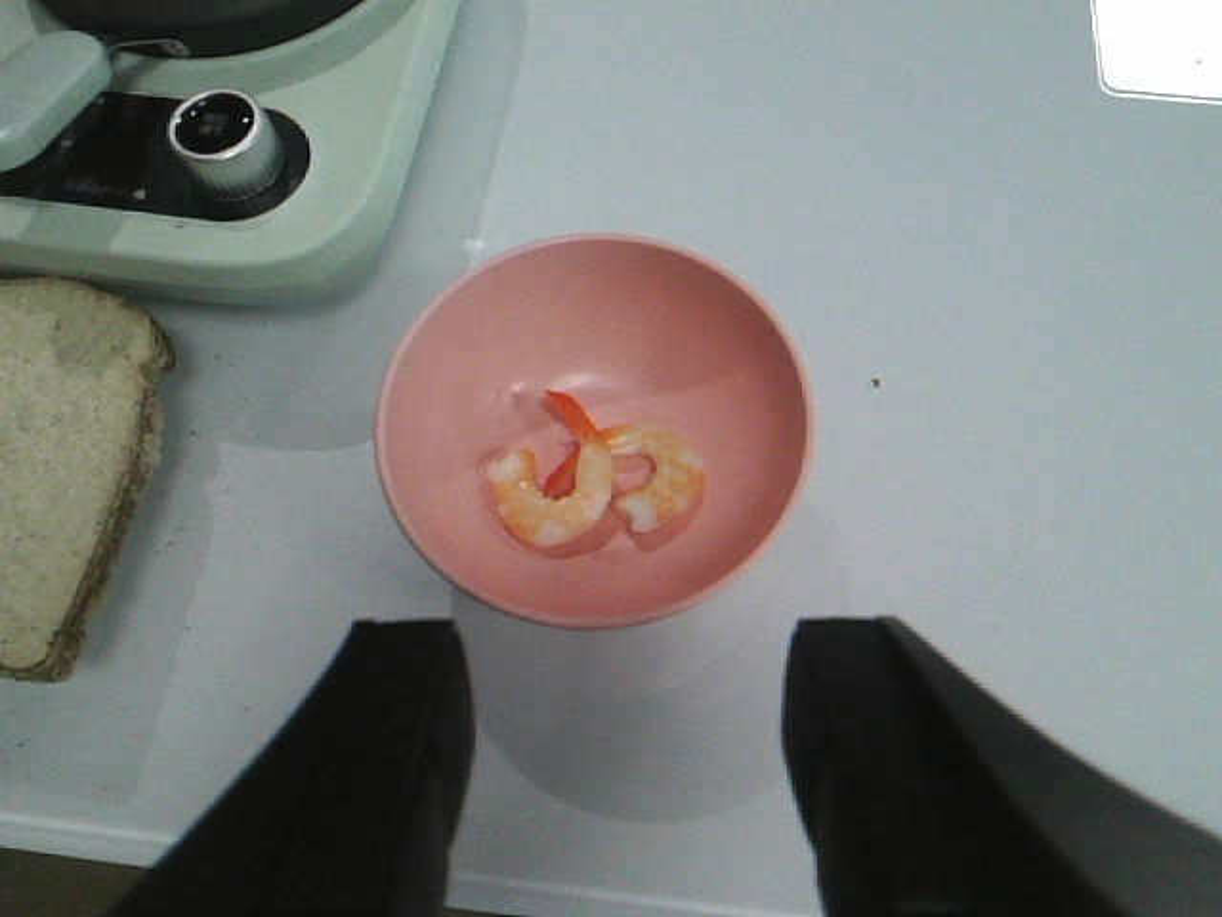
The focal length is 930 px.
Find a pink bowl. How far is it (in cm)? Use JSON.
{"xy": [625, 323], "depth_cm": 33.4}
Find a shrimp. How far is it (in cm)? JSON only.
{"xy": [673, 488], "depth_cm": 32.2}
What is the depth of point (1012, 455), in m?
0.34
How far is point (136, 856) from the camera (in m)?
0.29
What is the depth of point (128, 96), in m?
0.34
